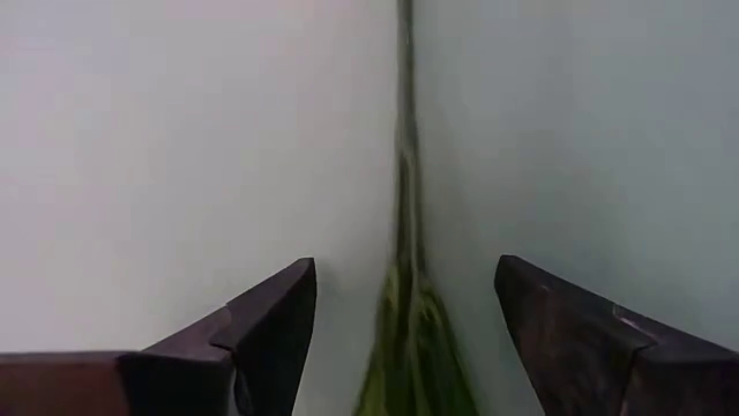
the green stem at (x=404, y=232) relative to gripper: 0.1 centimetres to the left, 1.1 centimetres up and 0.7 centimetres forward
